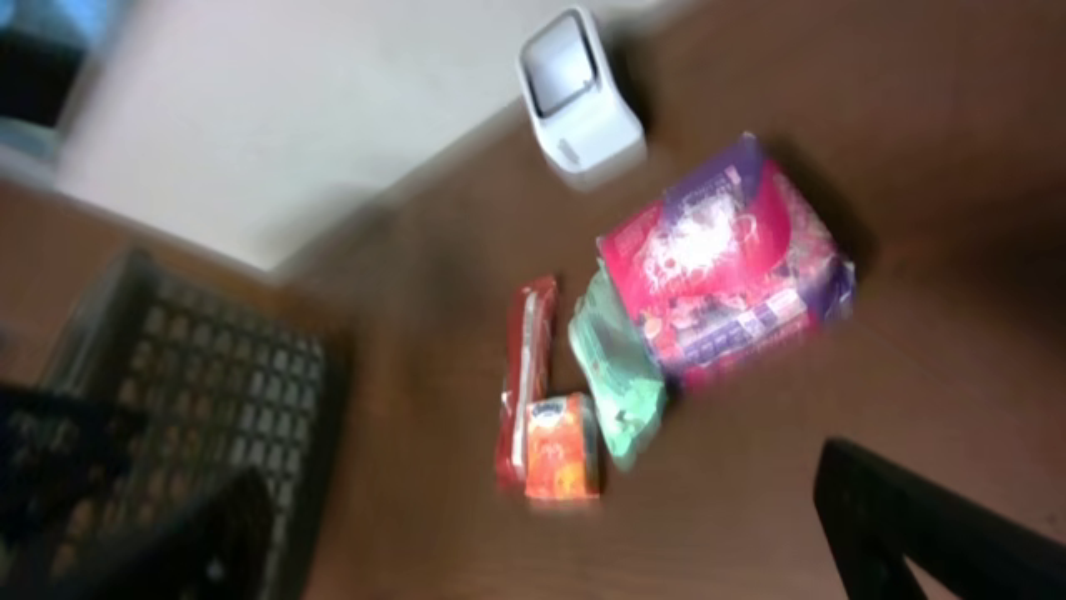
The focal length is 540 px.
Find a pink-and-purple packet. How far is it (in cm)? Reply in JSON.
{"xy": [730, 272], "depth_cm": 31.8}
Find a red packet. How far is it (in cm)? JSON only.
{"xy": [530, 310], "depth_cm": 47.6}
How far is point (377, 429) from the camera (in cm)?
61.6
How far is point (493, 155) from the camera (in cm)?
64.4
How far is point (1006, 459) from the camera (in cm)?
25.2
